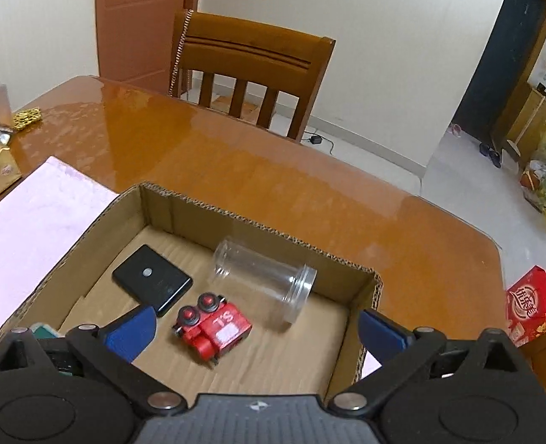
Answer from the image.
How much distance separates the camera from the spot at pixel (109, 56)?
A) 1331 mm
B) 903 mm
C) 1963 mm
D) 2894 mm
A) 1331 mm
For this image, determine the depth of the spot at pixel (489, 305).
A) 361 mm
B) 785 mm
A) 361 mm
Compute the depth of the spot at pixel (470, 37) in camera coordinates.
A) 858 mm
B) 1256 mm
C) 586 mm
B) 1256 mm
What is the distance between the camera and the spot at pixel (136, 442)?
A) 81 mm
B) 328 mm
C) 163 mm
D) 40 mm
D) 40 mm
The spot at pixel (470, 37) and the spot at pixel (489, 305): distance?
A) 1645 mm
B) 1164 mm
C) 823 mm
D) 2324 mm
A) 1645 mm
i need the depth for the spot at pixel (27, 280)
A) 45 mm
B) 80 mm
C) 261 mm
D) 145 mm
C) 261 mm
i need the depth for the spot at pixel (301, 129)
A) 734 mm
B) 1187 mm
A) 734 mm
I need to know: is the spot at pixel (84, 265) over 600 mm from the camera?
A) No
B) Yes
A) No
